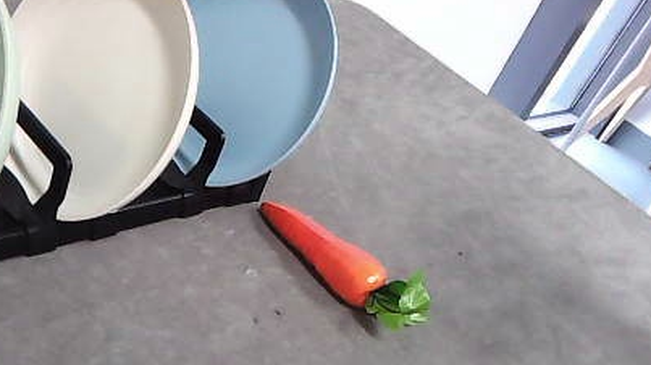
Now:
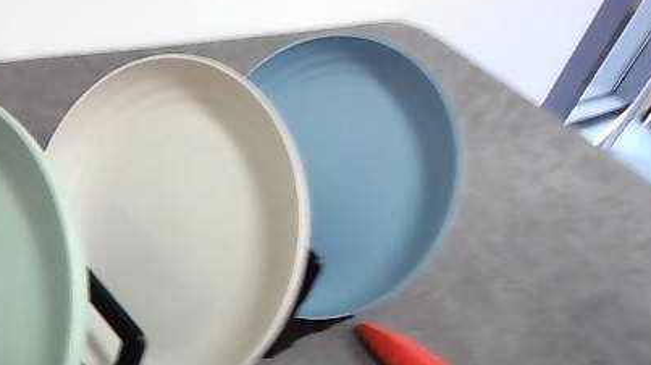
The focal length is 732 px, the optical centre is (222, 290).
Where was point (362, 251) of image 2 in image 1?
[261, 132]
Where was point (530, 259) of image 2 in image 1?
[421, 179]
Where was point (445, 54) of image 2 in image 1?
[379, 27]
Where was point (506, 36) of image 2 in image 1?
[446, 26]
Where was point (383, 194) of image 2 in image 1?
[280, 87]
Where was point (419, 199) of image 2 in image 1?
[306, 89]
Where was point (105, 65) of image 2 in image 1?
hidden
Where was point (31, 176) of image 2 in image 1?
out of view
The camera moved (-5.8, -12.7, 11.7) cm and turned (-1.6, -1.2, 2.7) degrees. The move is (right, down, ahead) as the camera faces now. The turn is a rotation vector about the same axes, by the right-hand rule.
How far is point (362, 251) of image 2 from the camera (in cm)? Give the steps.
Match in image 1: (261, 132)
Lens distortion: small
Corrected for the turn = (261, 132) rotated by (1.6, 1.2, -2.7) degrees = (269, 108)
Disparity in y = 108 − 251 = -143 px
Pixels from centre = 108 − 290 = -182 px
Depth = (focal length × move down − pixels from centre × move ahead) / disparity = (732 × (-12.7) − (-182) × 11.7) / (-143) = (-9296.4 − (-2129.4)) / (-143) = -7167 / (-143) = 50.1 cm
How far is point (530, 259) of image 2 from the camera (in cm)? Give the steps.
Match in image 1: (421, 179)
Lens distortion: small
Corrected for the turn = (421, 179) rotated by (1.6, 1.2, -2.7) degrees = (433, 148)
Disparity in y = 148 − 259 = -111 px
Pixels from centre = 148 − 290 = -142 px
Depth = (focal length × move down − pixels from centre × move ahead) / disparity = (732 × (-12.7) − (-142) × 11.7) / (-111) = (-9296.4 − (-1661.4)) / (-111) = -7635 / (-111) = 68.8 cm
